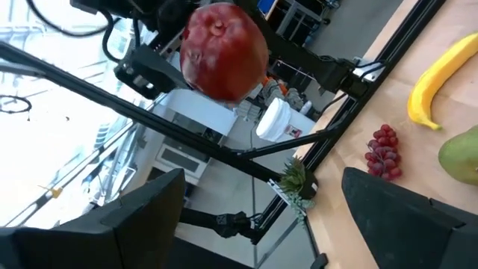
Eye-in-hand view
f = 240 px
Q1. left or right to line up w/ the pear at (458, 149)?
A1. Right.

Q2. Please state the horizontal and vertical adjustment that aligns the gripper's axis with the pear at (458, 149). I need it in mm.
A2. Right by 278 mm and down by 72 mm.

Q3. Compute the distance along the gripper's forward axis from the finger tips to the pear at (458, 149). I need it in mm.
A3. ~193 mm.

